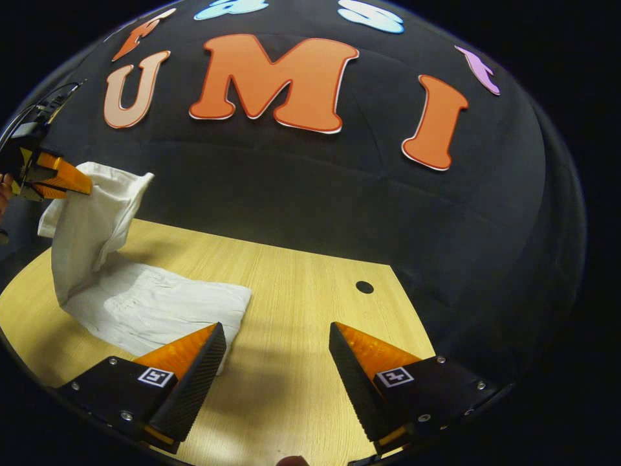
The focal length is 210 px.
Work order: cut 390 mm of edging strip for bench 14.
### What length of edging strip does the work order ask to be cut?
The work order asks for 390 mm of edging strip.

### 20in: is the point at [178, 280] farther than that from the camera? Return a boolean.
False

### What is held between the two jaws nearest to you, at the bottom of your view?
Nothing, they are open and empty.

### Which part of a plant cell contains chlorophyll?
The chloroplasts

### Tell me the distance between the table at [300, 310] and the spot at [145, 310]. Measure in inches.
Roughly 8.6in

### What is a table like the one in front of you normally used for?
It is normally used as a flat surface for working at or putting things on.

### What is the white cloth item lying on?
The white cloth item is lying on a light wooden table, with one end lifted up.

